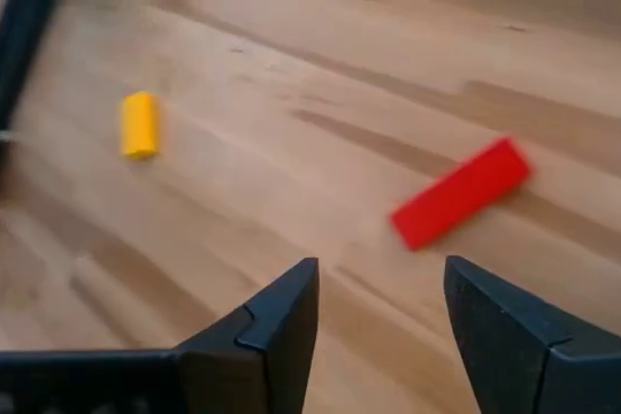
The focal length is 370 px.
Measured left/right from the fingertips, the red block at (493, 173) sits 7.6 cm to the right.
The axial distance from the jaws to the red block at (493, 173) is 12.4 cm.
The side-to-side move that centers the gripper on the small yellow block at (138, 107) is 21.6 cm to the left.
